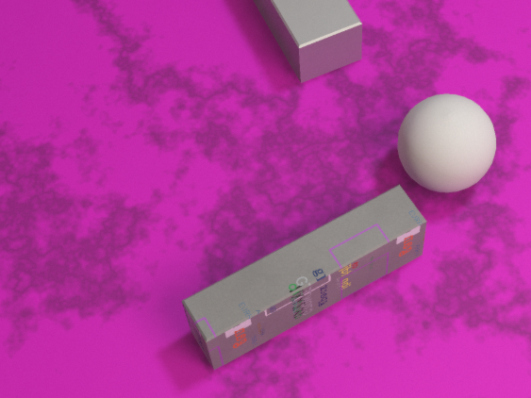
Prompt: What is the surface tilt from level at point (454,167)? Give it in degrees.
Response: 62

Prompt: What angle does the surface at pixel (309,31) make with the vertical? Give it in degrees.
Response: 90

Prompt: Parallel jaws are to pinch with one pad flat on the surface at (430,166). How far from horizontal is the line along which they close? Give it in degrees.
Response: 25

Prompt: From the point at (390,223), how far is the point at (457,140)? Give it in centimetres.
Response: 4.2

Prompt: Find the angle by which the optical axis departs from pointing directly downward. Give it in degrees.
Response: 30

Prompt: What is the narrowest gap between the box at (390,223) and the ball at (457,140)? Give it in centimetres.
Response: 1.2

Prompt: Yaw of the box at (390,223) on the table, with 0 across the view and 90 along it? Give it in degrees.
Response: 29

